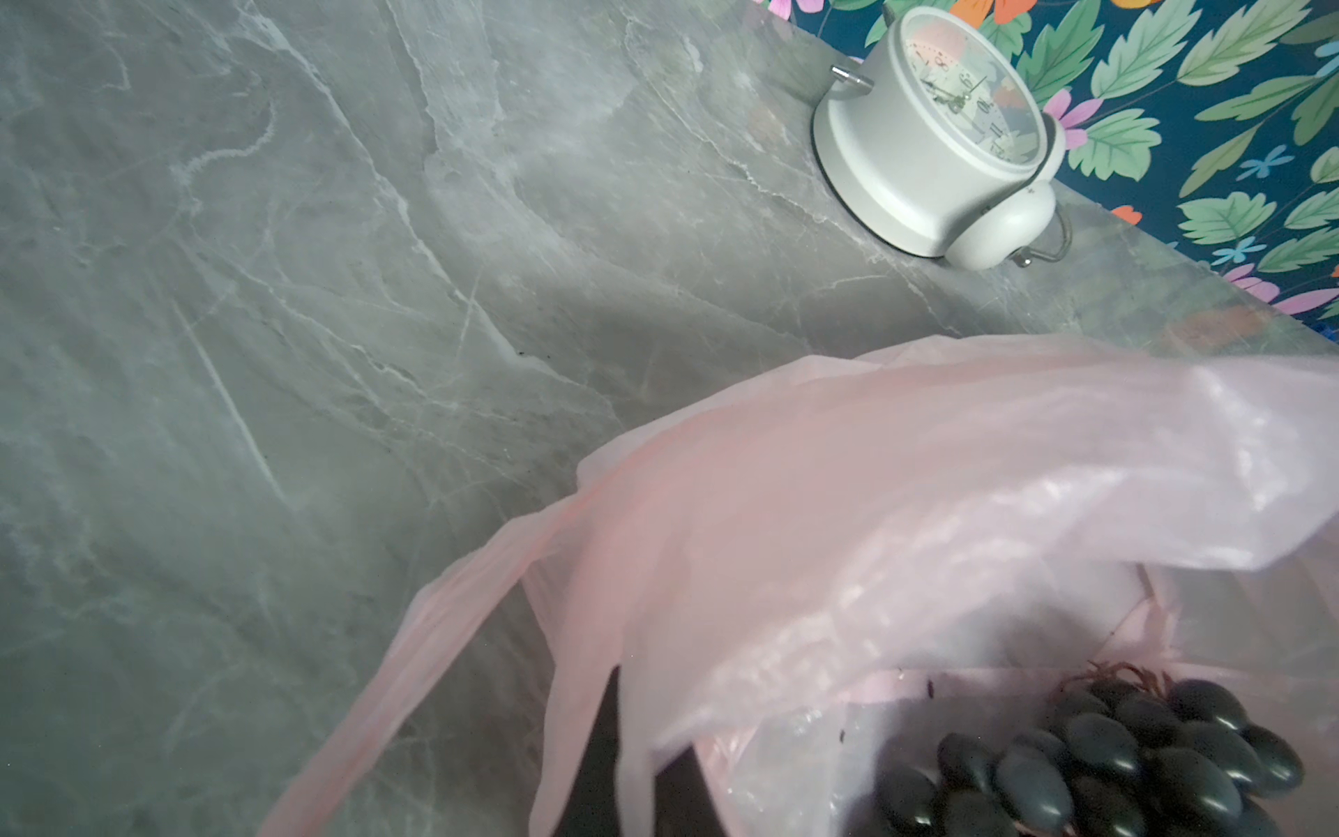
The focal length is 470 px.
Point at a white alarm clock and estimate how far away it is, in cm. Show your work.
Position in the image: (936, 141)
Edge pixels: (865, 60), (1031, 258)
Span in the image = √((1031 - 865)² + (258 - 60)²) = 258 px
Physical span ≈ 12.9 cm
Depth = focal length · physical span / span in the image = 470 · 12.9 / 258 = 23.5 cm
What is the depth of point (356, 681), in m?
0.12
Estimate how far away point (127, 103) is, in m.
0.15
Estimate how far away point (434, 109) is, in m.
0.19
